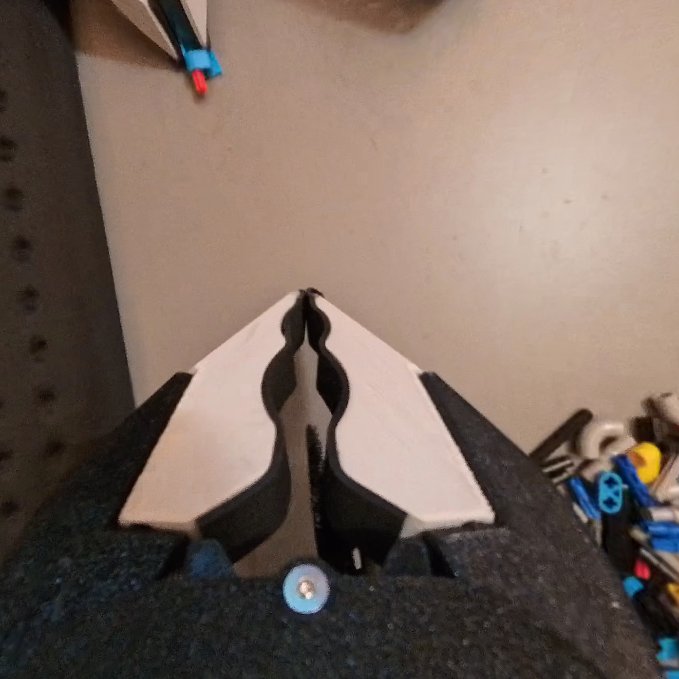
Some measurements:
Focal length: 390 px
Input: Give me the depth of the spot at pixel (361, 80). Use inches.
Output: roughly 6.8 inches
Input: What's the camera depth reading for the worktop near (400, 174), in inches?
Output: roughly 6.8 inches
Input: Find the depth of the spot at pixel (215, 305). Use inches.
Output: roughly 6.8 inches
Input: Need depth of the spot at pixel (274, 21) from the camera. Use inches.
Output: roughly 6.8 inches
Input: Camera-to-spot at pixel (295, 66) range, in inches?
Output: roughly 6.8 inches
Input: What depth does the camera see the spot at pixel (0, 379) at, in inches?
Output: roughly 6.1 inches
